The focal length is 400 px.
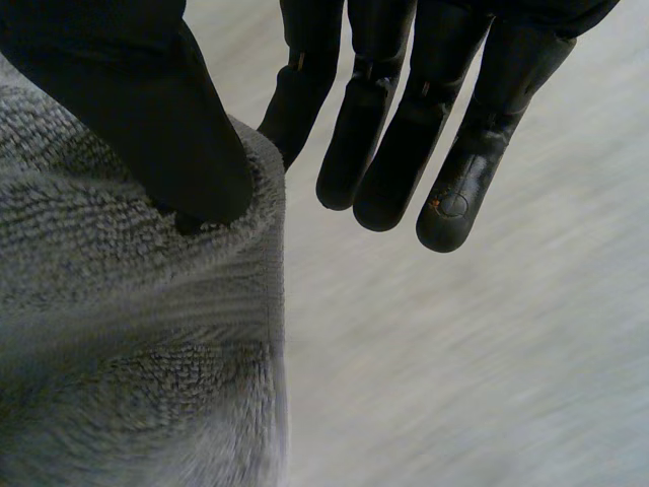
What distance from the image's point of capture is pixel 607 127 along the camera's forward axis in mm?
525

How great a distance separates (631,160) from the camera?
0.52 metres

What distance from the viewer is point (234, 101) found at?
56.7 centimetres

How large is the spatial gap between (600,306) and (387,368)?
29.4 centimetres

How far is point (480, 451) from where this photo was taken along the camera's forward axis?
21.14 inches

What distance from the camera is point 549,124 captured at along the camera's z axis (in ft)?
1.74

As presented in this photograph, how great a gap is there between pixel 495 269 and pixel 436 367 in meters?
0.15

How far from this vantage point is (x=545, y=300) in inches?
20.90

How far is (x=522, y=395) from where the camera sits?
0.53m

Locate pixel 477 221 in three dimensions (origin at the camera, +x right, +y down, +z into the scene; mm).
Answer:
(211, -25, 538)

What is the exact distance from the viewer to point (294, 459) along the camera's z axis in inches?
21.98

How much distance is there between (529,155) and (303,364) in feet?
1.38

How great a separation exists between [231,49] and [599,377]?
675 millimetres

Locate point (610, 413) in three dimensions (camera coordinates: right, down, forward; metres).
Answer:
(0.383, 0.229, 0.523)

